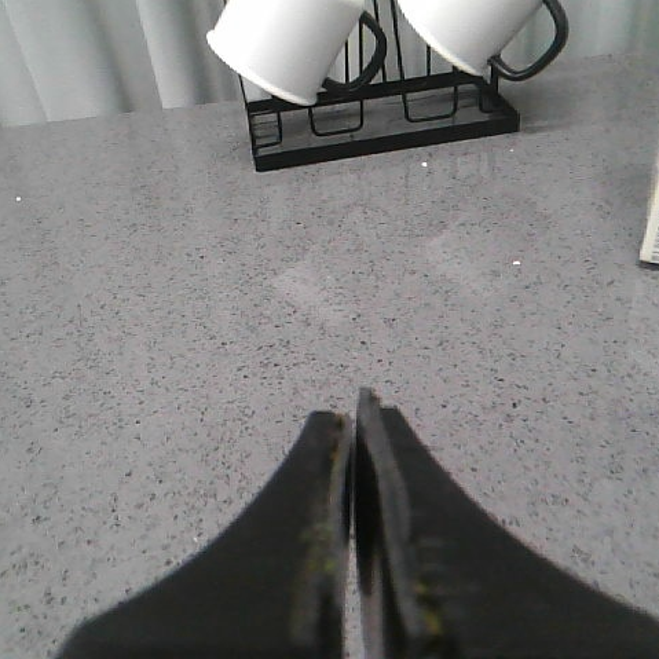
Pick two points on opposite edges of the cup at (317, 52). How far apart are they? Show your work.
Actual size: about 12.9 cm
Edge pixels: (213, 52), (385, 52)
Apparent size = 385 - 213 = 172 px
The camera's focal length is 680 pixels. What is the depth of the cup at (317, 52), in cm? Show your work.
Distance = focal length * actual size / apparent size = 680 * 12.9 / 172 = 51.0 cm
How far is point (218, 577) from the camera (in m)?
0.064
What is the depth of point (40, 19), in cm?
63.5
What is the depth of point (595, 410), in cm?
31.3
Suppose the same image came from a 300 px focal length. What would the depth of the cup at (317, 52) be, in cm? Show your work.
Distance = focal length * actual size / apparent size = 300 * 12.9 / 172 = 22.5 cm
